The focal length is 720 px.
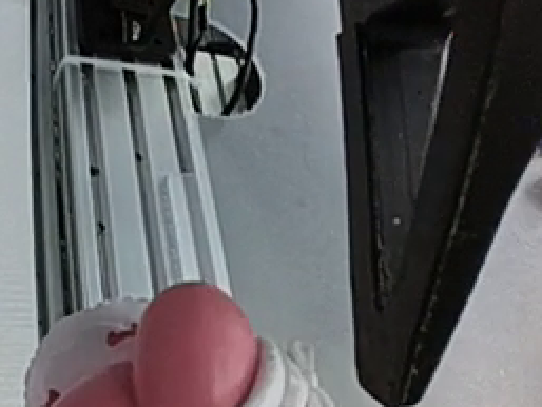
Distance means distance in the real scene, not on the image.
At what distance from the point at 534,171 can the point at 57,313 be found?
486 millimetres

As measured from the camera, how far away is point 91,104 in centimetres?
44.7

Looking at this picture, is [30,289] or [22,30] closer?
[30,289]

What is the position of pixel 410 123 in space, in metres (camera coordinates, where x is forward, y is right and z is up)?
(0.117, 0.023, 0.013)

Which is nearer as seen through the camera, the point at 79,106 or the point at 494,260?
the point at 79,106

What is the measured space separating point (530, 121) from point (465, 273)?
0.069 ft

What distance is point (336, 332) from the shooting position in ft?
1.472

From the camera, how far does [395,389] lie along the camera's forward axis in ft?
0.326

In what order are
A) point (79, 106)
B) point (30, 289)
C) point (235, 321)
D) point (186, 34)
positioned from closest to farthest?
1. point (235, 321)
2. point (30, 289)
3. point (79, 106)
4. point (186, 34)

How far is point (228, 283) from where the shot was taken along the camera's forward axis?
1.402 ft

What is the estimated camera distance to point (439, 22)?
0.117 metres

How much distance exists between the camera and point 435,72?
0.121m

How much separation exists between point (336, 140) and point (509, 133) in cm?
46.6

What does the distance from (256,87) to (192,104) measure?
5.9cm

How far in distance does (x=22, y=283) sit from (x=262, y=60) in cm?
27.4

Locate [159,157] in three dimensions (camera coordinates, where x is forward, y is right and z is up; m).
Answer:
(0.449, -0.070, 0.029)

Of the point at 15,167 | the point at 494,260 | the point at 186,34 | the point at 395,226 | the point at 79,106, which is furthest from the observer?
the point at 494,260

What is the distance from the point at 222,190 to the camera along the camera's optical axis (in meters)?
0.464

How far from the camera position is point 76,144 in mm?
426

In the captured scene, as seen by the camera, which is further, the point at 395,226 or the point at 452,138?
the point at 395,226

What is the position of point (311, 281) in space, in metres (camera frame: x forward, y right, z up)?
(0.460, 0.026, -0.050)

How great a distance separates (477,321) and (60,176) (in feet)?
1.038

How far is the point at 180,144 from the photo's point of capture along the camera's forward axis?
464 mm
